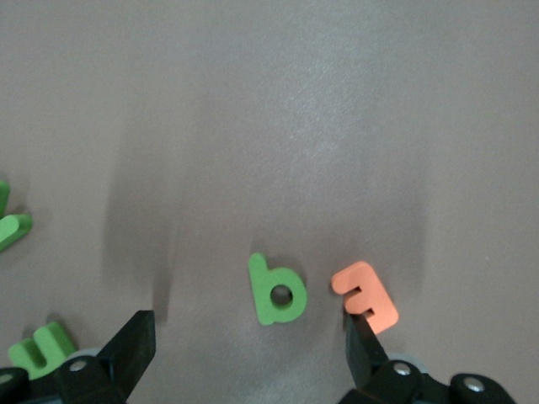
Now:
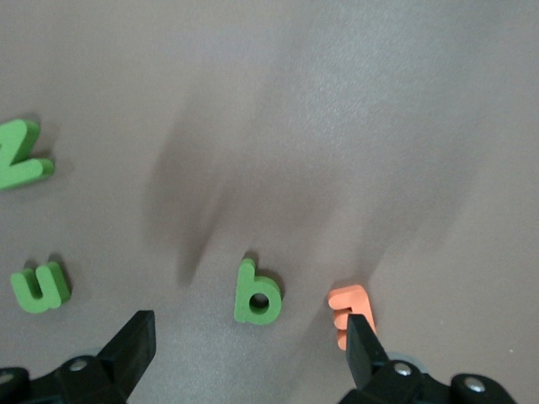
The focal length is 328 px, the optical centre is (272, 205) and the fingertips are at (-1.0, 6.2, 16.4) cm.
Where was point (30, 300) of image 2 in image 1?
[34, 371]
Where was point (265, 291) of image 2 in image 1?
[284, 281]
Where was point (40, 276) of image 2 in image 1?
[40, 339]
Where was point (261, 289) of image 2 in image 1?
[279, 280]
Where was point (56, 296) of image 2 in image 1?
[60, 357]
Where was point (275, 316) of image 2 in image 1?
[303, 306]
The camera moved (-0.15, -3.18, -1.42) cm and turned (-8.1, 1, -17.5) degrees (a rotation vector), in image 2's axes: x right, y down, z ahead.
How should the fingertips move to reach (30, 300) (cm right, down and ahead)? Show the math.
Match in image 1: (34, 371)
Lens distortion: small
With the camera's turn undone = (34, 371) rotated by (8.1, -1, 17.5) degrees = (5, 243)
Shift in y = 243 - 300 = -57 px
Pixels from centre = 243 - 205 = 38 px
Depth = (focal length · move down - pixels from centre · move ahead) / shift = (328 · (-3.18) - 38 · (-1.42)) / (-57) = (-1043.04 - (-53.96)) / (-57) = -989.08 / (-57) = 17.4 cm
Right of the camera ≈ -13.0 cm
Down from the camera ≈ 5.1 cm
Offset = (right, down, depth) - fingertips = (-13.0, 5.1, 17.4) - (-1.0, 6.2, 16.4) = (-12.0, -1.1, 1.0) cm
Between the fingers? no
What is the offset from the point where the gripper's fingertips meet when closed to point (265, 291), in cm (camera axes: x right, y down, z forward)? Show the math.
Match in image 1: (284, 281)
Lens distortion: small
With the camera's turn undone = (284, 281) rotated by (8.1, -1, 17.5) degrees = (262, 233)
Shift in y = 233 - 291 = -58 px
Pixels from centre = 233 - 205 = 28 px
Depth = (focal length · move down - pixels from centre · move ahead) / shift = (328 · (-3.18) - 28 · (-1.42)) / (-58) = (-1043.04 - (-39.76)) / (-58) = -1003.28 / (-58) = 17.3 cm
Right of the camera = (x - centre x) · depth / focal length = (265 - 272) · 17.3 / 328 = -0.4 cm
Down from the camera = (y - centre y) · depth / focal length = (291 - 205) · 17.3 / 328 = 4.5 cm
Offset = (right, down, depth) - fingertips = (-0.4, 4.5, 17.3) - (-1.0, 6.2, 16.4) = (0.6, -1.7, 0.9) cm
Between the fingers? maybe
